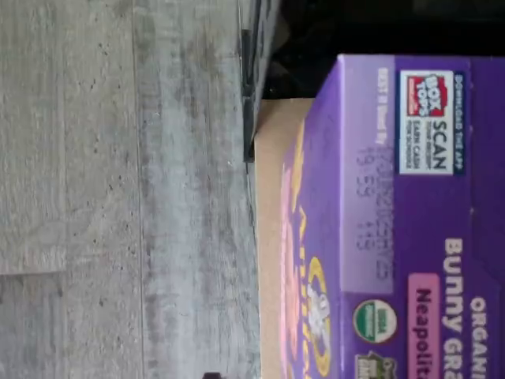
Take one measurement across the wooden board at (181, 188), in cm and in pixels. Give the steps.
True span: about 8.5 cm
Edge pixels: (141, 190), (247, 187)
Span in the image = sqrt((247 - 141)^2 + (190 - 187)^2) = 106 px
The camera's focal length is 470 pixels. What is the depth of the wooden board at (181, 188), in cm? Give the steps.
Depth = focal length * true span / span in the image = 470 * 8.5 / 106 = 37.7 cm
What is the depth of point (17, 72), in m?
0.38
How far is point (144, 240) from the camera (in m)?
0.38
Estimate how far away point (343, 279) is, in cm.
11.3
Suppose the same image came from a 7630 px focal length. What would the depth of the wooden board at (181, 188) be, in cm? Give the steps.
Depth = focal length * true span / span in the image = 7630 * 8.5 / 106 = 611.8 cm
